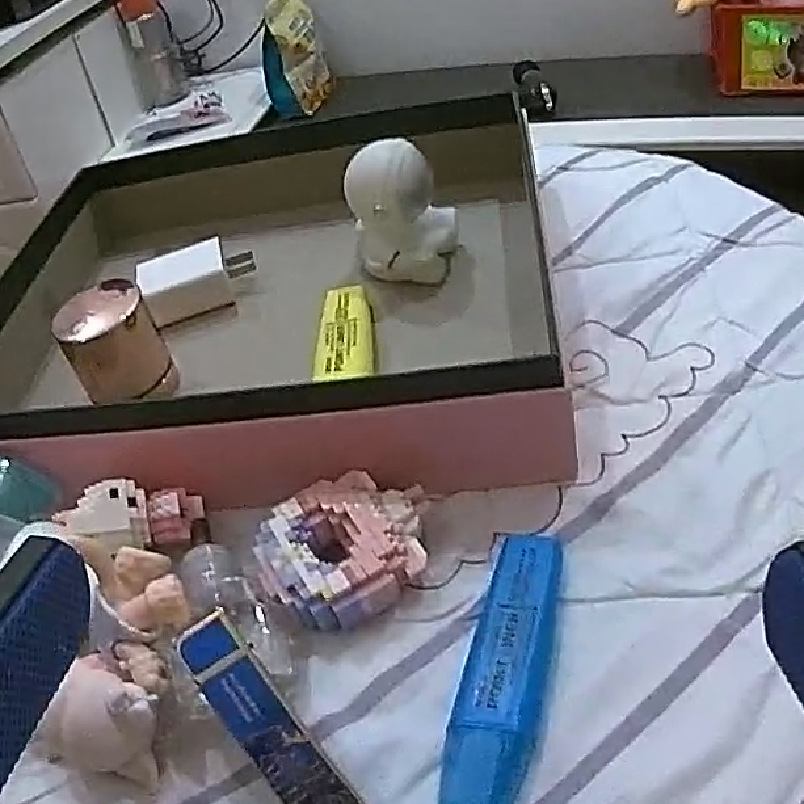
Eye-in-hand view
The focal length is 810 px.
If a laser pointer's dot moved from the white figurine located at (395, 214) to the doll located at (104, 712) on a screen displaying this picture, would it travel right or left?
Left.

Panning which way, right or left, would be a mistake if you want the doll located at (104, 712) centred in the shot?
Right.

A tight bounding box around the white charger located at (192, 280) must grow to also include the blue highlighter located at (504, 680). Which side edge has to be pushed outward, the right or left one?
Right.

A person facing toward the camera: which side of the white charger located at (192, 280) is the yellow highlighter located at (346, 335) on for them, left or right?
Left.

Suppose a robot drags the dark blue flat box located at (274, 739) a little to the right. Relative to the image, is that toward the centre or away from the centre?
Toward the centre.

